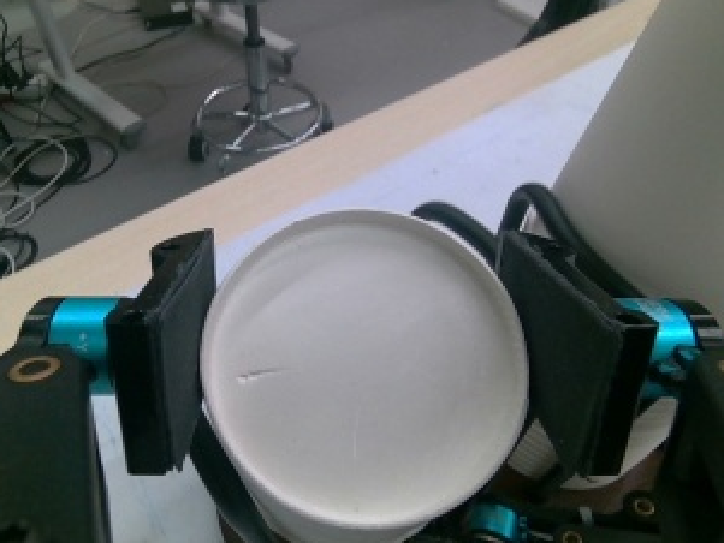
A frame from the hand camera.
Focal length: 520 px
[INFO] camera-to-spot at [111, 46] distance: 172.5 cm
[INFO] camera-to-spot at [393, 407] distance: 8.5 cm
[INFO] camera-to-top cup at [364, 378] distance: 8.6 cm
